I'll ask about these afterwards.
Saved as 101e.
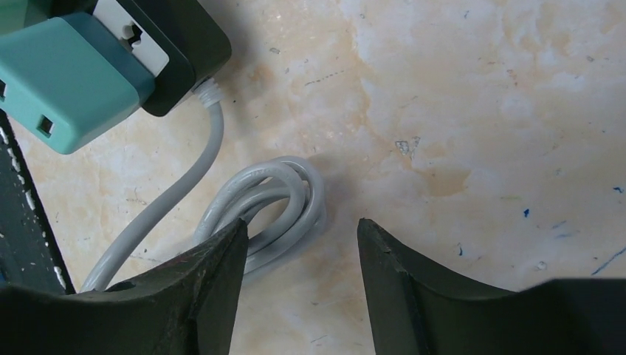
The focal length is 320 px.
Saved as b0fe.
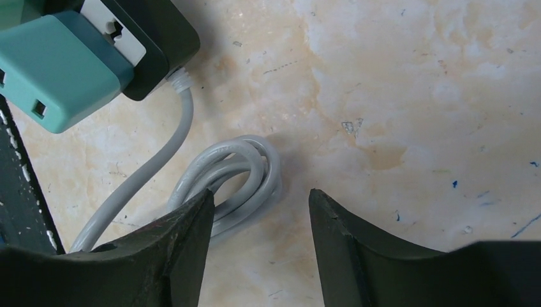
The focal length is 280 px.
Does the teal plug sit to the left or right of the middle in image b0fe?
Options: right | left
left

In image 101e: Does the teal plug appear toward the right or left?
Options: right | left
left

